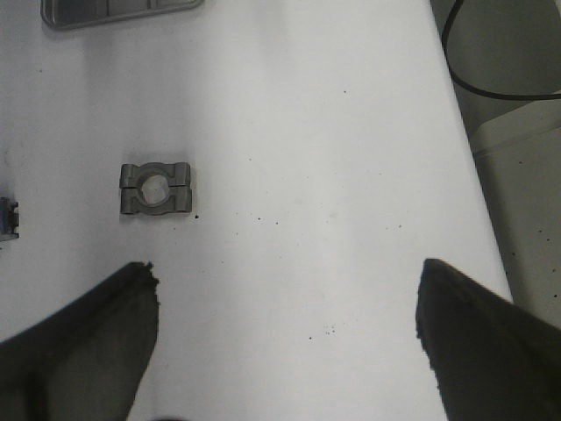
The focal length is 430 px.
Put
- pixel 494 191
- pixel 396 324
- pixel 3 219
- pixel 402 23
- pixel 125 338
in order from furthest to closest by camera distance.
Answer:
1. pixel 494 191
2. pixel 402 23
3. pixel 3 219
4. pixel 396 324
5. pixel 125 338

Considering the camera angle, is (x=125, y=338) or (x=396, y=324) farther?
(x=396, y=324)

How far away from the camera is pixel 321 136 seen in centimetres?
33.6

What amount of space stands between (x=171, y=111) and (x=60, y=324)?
0.957 ft

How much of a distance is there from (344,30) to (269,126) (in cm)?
10.3

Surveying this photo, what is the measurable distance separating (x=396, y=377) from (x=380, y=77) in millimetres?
222

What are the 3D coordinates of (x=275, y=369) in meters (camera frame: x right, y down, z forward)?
(-0.004, 0.123, 0.299)

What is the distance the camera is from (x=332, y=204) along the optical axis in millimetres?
323

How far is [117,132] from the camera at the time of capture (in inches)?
13.81

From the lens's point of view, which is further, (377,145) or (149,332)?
(377,145)

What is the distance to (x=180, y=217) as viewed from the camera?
0.329m

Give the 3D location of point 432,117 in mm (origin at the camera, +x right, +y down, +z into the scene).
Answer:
(116, -56, 331)

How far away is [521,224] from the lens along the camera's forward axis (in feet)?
2.137

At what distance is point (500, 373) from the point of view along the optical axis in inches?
3.11

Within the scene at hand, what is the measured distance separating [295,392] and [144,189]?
185mm

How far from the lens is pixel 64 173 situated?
0.346m

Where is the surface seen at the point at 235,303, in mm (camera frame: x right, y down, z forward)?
(-33, 81, 311)

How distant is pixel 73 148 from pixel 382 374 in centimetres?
29.1

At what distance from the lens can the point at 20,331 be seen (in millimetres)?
320

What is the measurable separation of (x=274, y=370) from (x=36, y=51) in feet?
1.083

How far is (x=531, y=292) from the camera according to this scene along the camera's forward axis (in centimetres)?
62.7

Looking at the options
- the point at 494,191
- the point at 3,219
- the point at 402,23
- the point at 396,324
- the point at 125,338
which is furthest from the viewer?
the point at 494,191

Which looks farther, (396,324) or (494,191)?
(494,191)
